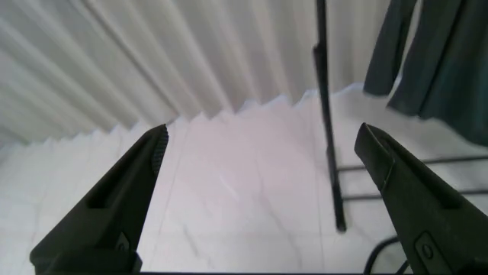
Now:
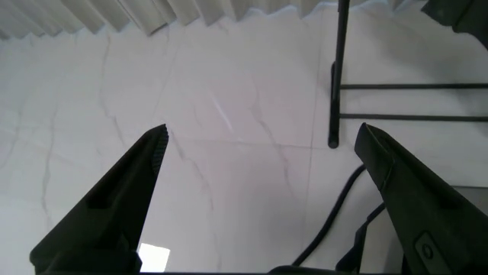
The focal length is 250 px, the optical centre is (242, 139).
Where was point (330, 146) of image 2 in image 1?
[338, 231]
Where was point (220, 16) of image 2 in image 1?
[220, 109]
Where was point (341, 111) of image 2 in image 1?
[343, 194]
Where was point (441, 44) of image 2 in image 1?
[421, 121]
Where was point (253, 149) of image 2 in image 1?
[264, 240]
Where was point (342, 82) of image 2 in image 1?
[338, 165]
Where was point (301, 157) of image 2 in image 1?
[312, 245]
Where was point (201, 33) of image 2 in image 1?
[204, 127]
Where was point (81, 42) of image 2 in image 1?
[95, 142]
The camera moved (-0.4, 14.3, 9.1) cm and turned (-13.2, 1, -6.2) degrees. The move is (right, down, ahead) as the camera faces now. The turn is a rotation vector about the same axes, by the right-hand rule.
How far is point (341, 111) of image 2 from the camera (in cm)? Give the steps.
In image 1: (343, 194)
Lens distortion: small
Corrected for the turn = (343, 194) rotated by (13.2, -1, 6.2) degrees = (332, 145)
Disparity in y = 145 - 111 = 34 px
Pixels from centre = 145 - 139 = 6 px
Depth = (focal length * move down - pixels from centre * move ahead) / disparity = (250 * 14.3 - 6 * 9.1) / 34 = (3575 - 54.6) / 34 = 3520.4 / 34 = 103.5 cm
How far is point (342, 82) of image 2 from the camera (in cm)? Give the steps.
In image 1: (338, 165)
Lens distortion: small
Corrected for the turn = (338, 165) rotated by (13.2, -1, 6.2) degrees = (333, 117)
Disparity in y = 117 - 82 = 35 px
Pixels from centre = 117 - 139 = -22 px
Depth = (focal length * move down - pixels from centre * move ahead) / disparity = (250 * 14.3 - (-22) * 9.1) / 35 = (3575 - (-200.2)) / 35 = 3775.2 / 35 = 107.9 cm
